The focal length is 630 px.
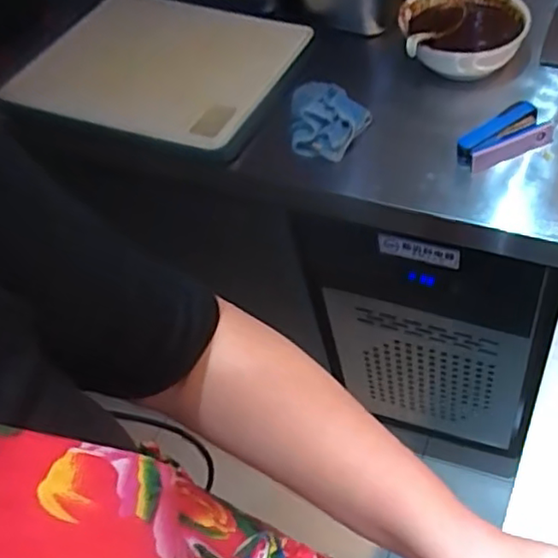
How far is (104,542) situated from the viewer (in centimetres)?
22.5

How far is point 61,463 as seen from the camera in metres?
0.225

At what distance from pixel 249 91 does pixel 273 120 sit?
0.957ft

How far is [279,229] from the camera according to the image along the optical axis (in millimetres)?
887

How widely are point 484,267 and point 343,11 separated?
0.424 metres

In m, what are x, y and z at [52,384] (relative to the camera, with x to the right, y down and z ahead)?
(-0.080, 0.041, 0.261)

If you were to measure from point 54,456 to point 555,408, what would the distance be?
492 millimetres

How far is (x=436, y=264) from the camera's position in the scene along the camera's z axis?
0.801 m

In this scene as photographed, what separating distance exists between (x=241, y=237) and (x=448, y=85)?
364mm

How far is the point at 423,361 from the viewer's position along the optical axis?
1021 millimetres

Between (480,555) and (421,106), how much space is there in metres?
0.677

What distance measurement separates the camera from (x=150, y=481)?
254 millimetres

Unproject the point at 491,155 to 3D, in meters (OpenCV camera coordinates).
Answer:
(0.264, -0.152, 0.746)

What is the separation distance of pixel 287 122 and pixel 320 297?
0.281 m

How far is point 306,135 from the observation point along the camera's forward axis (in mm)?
810

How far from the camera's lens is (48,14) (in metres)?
1.240

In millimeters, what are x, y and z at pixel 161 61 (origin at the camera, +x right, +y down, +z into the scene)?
(-174, -361, 1175)

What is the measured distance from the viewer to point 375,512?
0.336m
